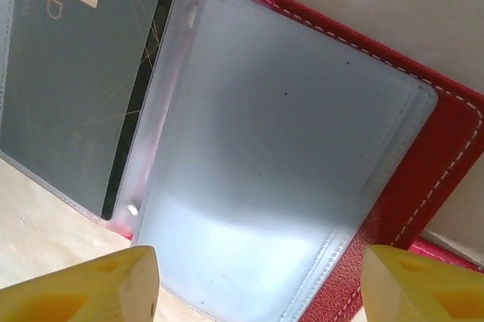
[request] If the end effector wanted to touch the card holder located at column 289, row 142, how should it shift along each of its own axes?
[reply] right by 0.008 m; up by 0.023 m; forward by 0.018 m
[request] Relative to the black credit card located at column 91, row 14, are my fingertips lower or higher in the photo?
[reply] lower
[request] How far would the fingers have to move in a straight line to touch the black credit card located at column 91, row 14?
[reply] 0.084 m
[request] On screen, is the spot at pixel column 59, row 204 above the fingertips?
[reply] yes
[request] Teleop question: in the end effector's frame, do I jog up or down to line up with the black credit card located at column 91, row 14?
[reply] up
